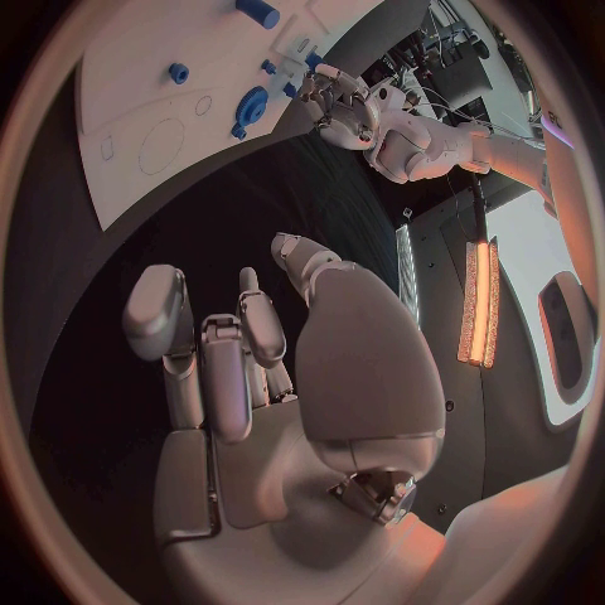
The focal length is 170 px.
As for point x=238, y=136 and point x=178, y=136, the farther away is point x=238, y=136.
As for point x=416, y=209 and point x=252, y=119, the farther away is point x=416, y=209.
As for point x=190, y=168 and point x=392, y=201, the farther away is point x=392, y=201.
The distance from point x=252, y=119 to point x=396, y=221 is 341.0 cm.
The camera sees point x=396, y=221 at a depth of 281.1 cm.
